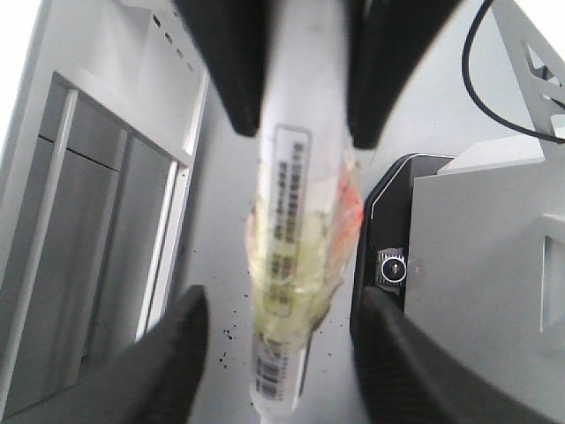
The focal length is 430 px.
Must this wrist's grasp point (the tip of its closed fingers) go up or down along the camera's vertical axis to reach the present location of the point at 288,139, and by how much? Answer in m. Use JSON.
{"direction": "up", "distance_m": 0.042}

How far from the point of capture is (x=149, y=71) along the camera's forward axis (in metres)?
0.533

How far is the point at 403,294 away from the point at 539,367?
15.01 inches

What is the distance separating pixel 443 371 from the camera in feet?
0.252

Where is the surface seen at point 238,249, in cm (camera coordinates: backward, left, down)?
(-104.7, 10.7, 13.3)

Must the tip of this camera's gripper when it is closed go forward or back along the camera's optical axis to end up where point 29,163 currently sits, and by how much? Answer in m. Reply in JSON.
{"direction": "forward", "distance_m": 0.191}

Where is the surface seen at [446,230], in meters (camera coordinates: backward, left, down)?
(-0.689, -0.257, 0.058)

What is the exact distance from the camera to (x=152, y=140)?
1.779 feet

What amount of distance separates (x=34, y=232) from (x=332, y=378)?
79.0cm

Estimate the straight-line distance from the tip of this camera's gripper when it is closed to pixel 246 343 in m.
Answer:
0.950

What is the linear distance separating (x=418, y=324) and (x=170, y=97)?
54.8cm

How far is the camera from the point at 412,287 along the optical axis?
79.5 cm

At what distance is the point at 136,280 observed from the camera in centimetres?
104.2

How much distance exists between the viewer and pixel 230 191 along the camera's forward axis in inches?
42.28

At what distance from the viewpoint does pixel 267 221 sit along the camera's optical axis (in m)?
0.080

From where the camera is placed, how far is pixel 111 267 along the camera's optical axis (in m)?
1.045

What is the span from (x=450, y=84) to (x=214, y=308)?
0.776 meters

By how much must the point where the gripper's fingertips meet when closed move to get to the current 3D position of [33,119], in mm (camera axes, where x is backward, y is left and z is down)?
(-188, 173, -85)

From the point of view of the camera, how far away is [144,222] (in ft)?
3.474

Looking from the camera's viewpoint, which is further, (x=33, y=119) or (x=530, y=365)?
(x=530, y=365)

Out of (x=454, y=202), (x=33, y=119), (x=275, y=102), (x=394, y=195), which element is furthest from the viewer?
(x=394, y=195)

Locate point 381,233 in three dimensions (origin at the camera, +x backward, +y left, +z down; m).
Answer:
(-0.904, -0.205, 0.081)

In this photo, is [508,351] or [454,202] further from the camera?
[454,202]

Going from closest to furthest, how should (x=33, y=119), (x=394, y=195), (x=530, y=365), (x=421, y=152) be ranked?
(x=33, y=119) → (x=530, y=365) → (x=394, y=195) → (x=421, y=152)

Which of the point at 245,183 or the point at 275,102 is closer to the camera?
the point at 275,102

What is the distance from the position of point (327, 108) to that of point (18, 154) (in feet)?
0.933

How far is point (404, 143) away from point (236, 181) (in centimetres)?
41.7
